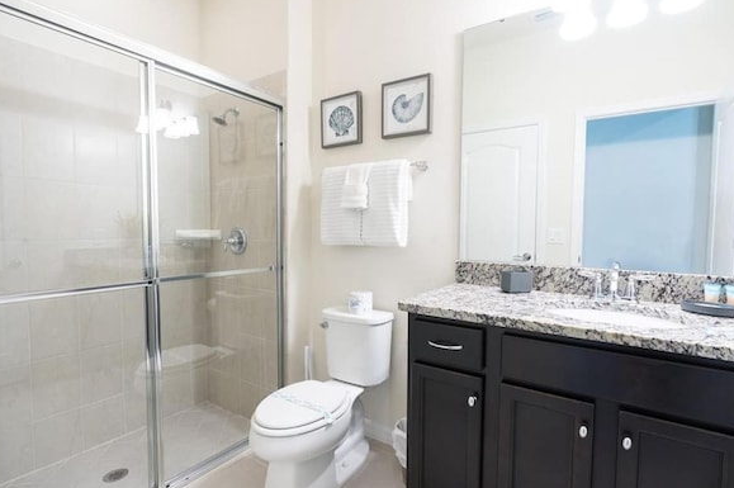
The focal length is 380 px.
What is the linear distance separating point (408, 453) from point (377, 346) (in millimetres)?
537

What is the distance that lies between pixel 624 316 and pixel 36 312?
2.45 m

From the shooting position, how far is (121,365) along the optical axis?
1902 millimetres

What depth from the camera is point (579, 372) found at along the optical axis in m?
1.04

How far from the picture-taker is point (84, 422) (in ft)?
6.20

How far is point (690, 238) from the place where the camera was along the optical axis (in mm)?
1312

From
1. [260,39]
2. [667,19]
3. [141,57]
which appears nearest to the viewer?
[667,19]

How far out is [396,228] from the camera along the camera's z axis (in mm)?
1756

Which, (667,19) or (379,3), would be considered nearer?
(667,19)

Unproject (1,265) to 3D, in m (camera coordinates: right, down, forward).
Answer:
(-1.52, 0.09, 1.59)

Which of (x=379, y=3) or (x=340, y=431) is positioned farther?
(x=379, y=3)

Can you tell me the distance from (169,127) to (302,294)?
111 cm

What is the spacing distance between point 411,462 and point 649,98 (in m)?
1.58

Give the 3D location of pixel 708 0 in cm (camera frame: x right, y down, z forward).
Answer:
(118, -84, 128)

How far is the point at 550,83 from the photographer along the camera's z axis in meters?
1.53

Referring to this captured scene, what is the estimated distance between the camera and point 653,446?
0.95 m

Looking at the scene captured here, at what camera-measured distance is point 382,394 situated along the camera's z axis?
6.64 feet

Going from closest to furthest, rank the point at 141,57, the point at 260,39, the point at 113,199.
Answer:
the point at 141,57
the point at 113,199
the point at 260,39

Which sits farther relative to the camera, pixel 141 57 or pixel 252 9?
pixel 252 9

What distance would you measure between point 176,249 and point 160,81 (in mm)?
792

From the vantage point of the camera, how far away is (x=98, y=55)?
5.45 feet

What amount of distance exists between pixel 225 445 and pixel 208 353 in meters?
0.52

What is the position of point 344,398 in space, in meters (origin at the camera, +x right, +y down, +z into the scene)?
(-0.10, 0.66, 1.62)
